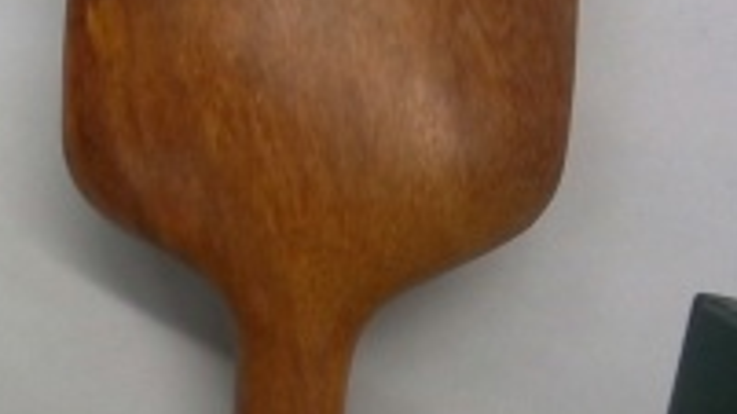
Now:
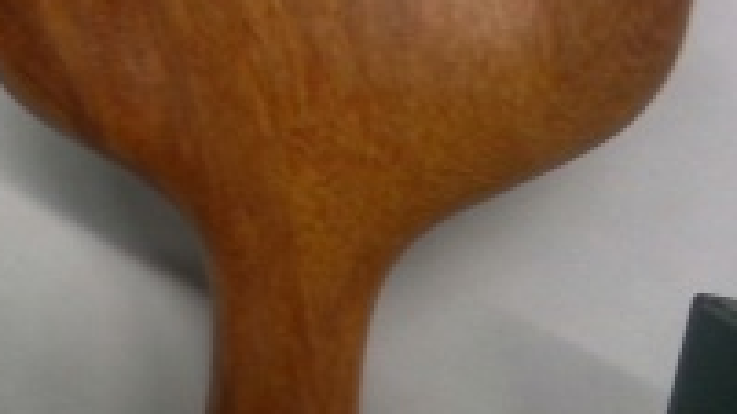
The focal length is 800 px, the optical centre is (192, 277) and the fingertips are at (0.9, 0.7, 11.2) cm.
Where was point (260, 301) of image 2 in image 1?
[269, 349]
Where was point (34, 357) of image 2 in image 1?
[95, 404]
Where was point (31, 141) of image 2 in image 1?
[97, 241]
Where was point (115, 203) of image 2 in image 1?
[162, 289]
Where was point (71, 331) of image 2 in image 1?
[125, 385]
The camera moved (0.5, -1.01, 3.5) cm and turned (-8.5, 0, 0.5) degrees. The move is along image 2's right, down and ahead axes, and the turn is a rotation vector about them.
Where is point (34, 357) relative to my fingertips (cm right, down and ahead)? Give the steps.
Same point in image 1: (95, 404)
Lens distortion: small
Without the rotation = (95, 404) rotated by (8.5, 0, -0.5) degrees = (97, 285)
Shift in y = 285 - 357 = -72 px
Pixels from centre = 285 - 277 = 8 px
Depth = (focal length × move down - pixels from centre × move ahead) / shift = (800 × (-1.01) - 8 × 3.5) / (-72) = (-808 - 28) / (-72) = -836 / (-72) = 11.6 cm
Right of the camera = (x - centre x) × depth / focal length = (34 - 192) × 11.6 / 800 = -2.3 cm
Down from the camera = (y - centre y) × depth / focal length = (357 - 277) × 11.6 / 800 = 1.2 cm
From the fingertips = (right, down, depth) - fingertips = (-2.3, 1.2, 11.6) - (0.9, 0.7, 11.2) = (-3.2, 0.5, 0.4) cm
Between the fingers? maybe
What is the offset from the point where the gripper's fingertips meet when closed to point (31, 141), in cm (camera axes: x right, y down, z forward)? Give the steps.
Same point in image 1: (97, 241)
Lens distortion: small
Without the rotation = (97, 241) rotated by (8.5, 0, -0.5) degrees = (94, 121)
Shift in x = 94 - 31 = 63 px
Pixels from centre = 94 - 192 = -98 px
Depth = (focal length × move right - pixels from centre × move ahead) / shift = (800 × 0.5 - (-98) × 3.5) / 63 = (400 - (-343)) / 63 = 743 / 63 = 11.8 cm
Right of the camera = (x - centre x) × depth / focal length = (31 - 192) × 11.8 / 800 = -2.4 cm
Down from the camera = (y - centre y) × depth / focal length = (141 - 277) × 11.8 / 800 = -2.0 cm
From the fingertips = (right, down, depth) - fingertips = (-2.4, -2.0, 11.8) - (0.9, 0.7, 11.2) = (-3.3, -2.7, 0.6) cm
Between the fingers? no
